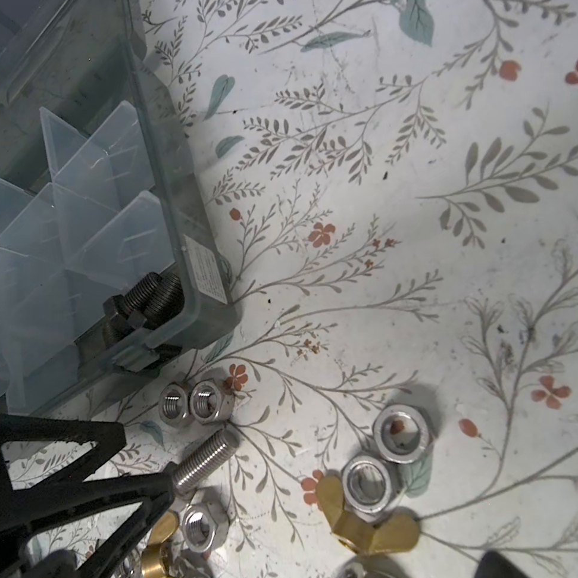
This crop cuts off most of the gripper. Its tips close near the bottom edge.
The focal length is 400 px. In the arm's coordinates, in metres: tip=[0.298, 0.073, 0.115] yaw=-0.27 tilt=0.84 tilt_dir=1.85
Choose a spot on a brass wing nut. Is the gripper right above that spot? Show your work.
Brass wing nut: at (386, 537)
Where the gripper would land: (381, 510)
Offset right in the picture ~ 0.001 m
Offset up in the picture ~ -0.010 m
Picture right, in the arm's axes = (cos(yaw), sin(yaw)) = (cos(-0.27), sin(-0.27)) = (0.964, -0.267)
Picture up, in the arm's axes = (-sin(yaw), cos(yaw)) = (0.267, 0.964)
Move = offset right * picture right + offset up * picture up = 0.001 * (0.964, -0.267) + (-0.010) * (0.267, 0.964) = (-0.002, -0.010) m
Target = tip + move = (0.298, 0.073) + (-0.002, -0.010) = (0.296, 0.063) m
Distance to move = sqrt((-0.002)**2 + (-0.010)**2) = 0.010 m
Lined up (within 0.02 m)? 0.010 < 0.02, so yes
